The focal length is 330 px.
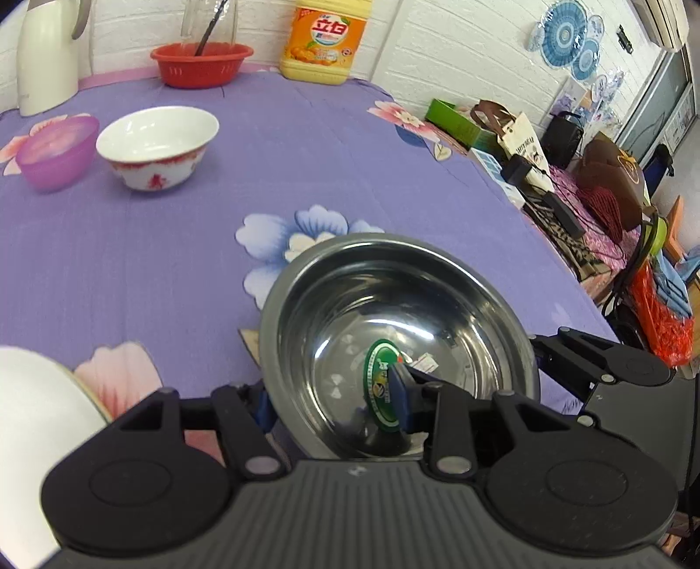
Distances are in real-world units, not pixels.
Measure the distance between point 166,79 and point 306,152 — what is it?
318 millimetres

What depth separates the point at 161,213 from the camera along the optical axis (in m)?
0.225

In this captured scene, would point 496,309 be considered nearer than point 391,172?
Yes

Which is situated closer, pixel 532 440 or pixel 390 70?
pixel 532 440

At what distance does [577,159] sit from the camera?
1.192 metres

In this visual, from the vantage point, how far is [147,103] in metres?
0.341

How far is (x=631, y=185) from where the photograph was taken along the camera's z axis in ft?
2.937

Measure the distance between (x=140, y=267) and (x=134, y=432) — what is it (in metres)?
0.171

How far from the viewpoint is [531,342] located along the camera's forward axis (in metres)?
0.172

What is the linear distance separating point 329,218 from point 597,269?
0.683m

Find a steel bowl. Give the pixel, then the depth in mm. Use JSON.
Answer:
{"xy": [393, 307], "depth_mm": 182}

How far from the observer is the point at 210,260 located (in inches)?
8.41

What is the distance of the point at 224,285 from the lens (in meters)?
0.206

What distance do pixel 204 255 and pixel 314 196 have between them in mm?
124

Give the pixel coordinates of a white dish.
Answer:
(30, 420)

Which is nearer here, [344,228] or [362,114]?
[344,228]

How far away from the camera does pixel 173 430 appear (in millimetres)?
68

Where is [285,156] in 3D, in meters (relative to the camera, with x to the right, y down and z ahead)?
(-0.083, -0.148, 0.330)

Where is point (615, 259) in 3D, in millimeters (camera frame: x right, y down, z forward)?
(695, -86, 691)

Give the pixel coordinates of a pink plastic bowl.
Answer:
(57,152)
